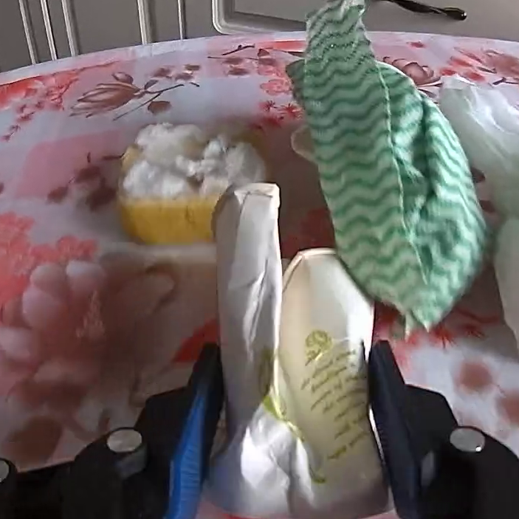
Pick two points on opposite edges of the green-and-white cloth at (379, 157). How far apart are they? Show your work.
Actual span ≈ 4.7 cm
Edge pixels: (319, 175), (456, 135)
Apparent span = √((456 - 319)² + (175 - 135)²) = 143 px
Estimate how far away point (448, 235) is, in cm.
13.3
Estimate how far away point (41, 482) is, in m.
0.067
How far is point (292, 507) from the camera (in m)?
0.086
